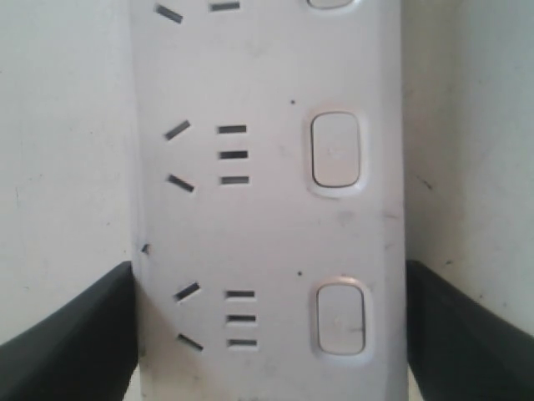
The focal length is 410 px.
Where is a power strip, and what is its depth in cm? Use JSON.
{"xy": [269, 263], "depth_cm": 9.4}
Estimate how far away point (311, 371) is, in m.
0.095
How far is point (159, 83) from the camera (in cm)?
9.6
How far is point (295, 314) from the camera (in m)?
0.094
